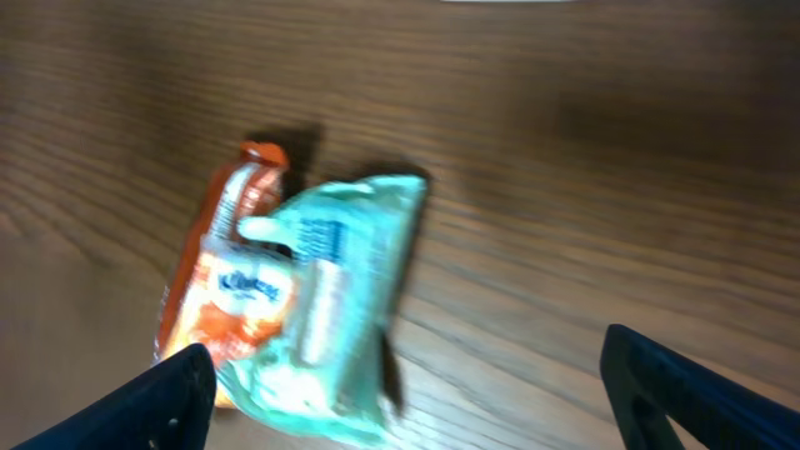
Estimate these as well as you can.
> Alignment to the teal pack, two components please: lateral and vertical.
left by 0.037 m, then down by 0.056 m
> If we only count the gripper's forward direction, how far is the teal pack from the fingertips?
0.048 m
